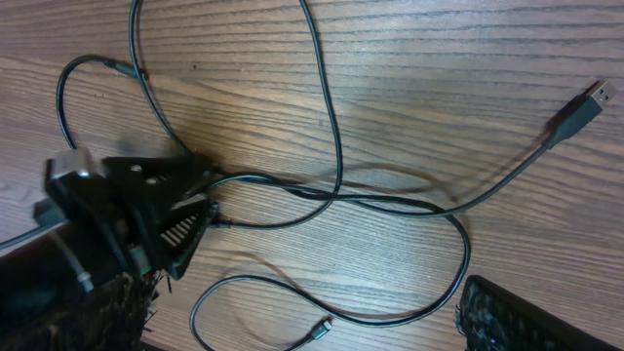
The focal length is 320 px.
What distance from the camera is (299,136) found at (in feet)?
0.879

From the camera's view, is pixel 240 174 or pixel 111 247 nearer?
pixel 111 247

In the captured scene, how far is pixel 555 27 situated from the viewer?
0.636 feet

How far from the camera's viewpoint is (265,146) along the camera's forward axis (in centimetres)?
28.1

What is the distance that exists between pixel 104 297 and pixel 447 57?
23.0 centimetres

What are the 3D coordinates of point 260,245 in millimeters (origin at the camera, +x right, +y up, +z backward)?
(-49, -72, -319)

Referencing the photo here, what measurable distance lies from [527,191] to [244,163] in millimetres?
230

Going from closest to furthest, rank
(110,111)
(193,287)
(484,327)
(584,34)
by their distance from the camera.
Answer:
1. (484,327)
2. (584,34)
3. (110,111)
4. (193,287)

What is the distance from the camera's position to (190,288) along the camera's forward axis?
0.373m

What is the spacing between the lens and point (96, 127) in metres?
0.332

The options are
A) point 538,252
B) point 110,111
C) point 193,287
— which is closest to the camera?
point 538,252

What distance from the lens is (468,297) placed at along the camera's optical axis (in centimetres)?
9.2

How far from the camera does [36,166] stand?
382 millimetres

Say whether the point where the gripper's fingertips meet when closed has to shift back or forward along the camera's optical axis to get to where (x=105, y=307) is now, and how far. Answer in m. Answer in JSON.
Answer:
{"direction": "back", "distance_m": 0.021}

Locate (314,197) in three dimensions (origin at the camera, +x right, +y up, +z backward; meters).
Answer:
(0.004, -0.019, -0.263)

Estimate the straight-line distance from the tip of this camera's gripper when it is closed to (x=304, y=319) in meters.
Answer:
0.269

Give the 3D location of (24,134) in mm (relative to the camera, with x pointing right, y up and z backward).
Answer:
(-334, 47, -368)

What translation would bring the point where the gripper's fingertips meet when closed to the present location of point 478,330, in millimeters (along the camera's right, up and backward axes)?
(47, -8, 8)

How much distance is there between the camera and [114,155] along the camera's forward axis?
1.106ft

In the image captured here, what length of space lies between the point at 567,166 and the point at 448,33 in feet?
0.405

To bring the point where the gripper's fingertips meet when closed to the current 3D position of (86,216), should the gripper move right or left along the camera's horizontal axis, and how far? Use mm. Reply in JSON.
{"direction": "left", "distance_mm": 140}

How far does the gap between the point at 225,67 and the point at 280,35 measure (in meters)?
0.056

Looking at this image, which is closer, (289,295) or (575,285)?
(575,285)

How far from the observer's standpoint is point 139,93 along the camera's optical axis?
0.987 feet

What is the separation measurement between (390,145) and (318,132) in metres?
0.059

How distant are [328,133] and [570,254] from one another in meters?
0.206

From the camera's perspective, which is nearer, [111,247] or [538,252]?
[111,247]
